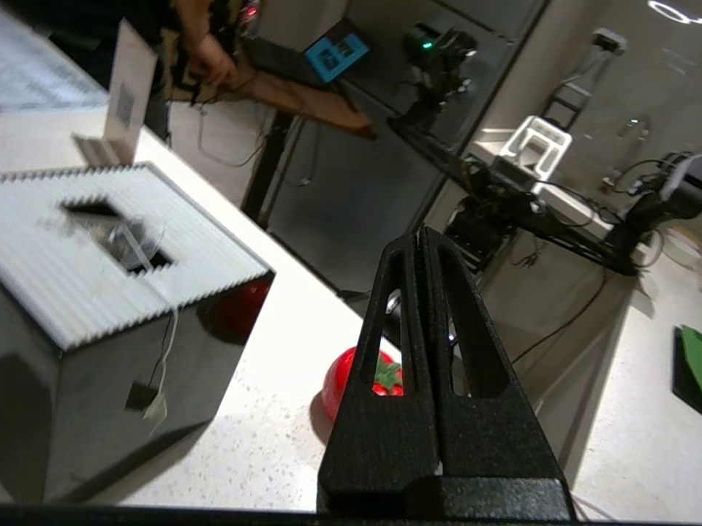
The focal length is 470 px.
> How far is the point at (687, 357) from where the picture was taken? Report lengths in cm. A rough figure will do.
~77 cm.
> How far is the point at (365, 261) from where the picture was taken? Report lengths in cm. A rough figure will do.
~172 cm.
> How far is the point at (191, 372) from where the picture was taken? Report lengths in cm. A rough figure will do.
~30 cm.
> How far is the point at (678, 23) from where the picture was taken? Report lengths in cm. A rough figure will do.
~149 cm.
